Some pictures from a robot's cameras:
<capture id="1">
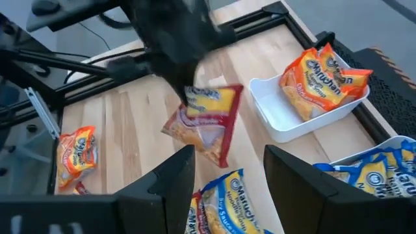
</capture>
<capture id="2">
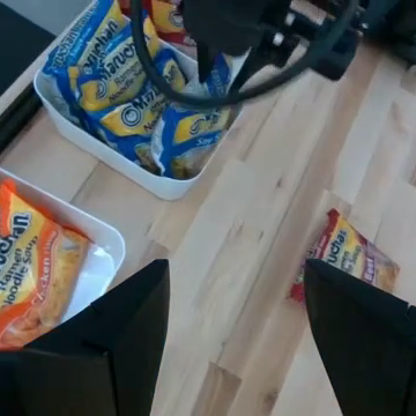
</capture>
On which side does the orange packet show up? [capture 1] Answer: Right
